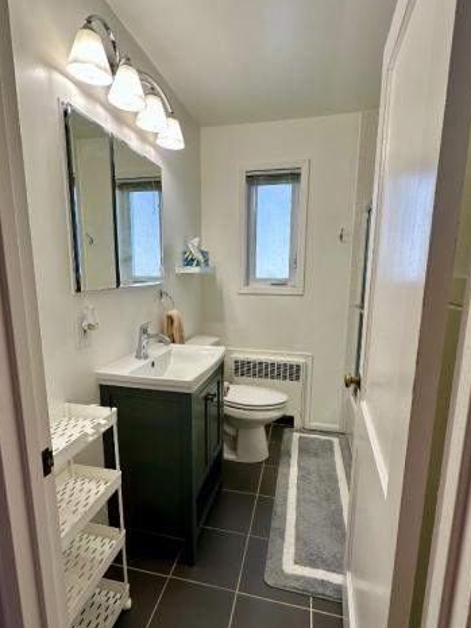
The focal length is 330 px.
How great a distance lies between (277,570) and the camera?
4.74 feet

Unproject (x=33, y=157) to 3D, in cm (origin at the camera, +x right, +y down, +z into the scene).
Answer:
(-66, -51, 109)

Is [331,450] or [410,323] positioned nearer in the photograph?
[410,323]

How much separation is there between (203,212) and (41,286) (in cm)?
183

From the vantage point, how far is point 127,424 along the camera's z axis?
1.46m

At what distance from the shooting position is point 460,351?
46cm

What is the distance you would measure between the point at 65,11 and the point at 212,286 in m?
1.85

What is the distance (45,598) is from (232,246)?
240 cm

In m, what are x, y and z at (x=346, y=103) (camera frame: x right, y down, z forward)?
(0.73, -1.39, 2.29)

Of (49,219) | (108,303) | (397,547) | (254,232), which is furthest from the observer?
(254,232)

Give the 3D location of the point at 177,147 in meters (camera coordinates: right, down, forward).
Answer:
(-0.32, -0.90, 1.85)

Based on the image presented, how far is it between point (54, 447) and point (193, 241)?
5.82 ft

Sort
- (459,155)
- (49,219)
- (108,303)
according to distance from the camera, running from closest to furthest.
(459,155) → (49,219) → (108,303)

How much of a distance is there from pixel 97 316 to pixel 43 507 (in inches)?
35.5

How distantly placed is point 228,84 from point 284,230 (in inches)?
41.8

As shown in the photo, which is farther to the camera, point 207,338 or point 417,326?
point 207,338

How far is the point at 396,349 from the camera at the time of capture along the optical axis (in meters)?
0.68

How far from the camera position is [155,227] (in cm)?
194

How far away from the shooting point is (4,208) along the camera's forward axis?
0.54m

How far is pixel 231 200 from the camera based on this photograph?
268 centimetres

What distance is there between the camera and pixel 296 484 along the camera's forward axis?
80.3 inches

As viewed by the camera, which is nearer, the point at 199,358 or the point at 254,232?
the point at 199,358

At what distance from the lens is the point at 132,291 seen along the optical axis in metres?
1.73
